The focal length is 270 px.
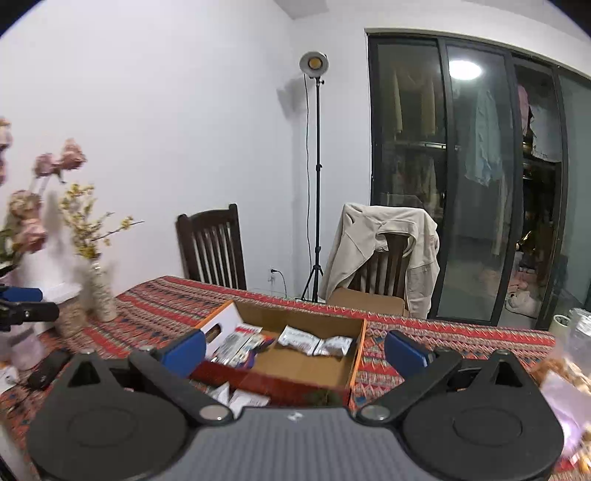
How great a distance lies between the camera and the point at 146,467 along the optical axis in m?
0.034

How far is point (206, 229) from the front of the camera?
3.826ft

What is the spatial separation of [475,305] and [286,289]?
159.6cm

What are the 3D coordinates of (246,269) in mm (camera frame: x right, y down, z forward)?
(-289, 11, 1575)

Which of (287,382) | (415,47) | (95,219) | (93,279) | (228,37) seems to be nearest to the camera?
(287,382)

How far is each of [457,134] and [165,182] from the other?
6.538ft

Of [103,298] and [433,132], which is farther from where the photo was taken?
[433,132]

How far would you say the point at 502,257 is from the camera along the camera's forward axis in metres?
1.806

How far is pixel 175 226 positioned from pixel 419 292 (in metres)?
1.143

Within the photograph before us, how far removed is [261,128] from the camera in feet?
4.997

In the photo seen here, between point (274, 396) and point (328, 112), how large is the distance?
188.6 cm

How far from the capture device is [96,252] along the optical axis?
1.970ft

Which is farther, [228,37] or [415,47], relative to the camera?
[415,47]

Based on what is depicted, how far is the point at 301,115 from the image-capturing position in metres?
1.825

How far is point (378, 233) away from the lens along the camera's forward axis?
50.01 inches

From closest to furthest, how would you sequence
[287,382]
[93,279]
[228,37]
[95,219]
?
[287,382], [93,279], [95,219], [228,37]

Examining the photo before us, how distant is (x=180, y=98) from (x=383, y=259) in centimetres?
119.5

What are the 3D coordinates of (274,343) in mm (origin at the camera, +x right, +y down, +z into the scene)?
(-49, 170, 596)

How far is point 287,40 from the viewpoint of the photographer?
1557 mm

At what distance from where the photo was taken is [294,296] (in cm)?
222.8

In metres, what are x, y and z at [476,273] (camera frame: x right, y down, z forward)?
(1.505, 0.049, 1.936)

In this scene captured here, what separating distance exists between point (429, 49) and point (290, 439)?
2404 millimetres

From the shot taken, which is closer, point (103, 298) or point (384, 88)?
point (103, 298)
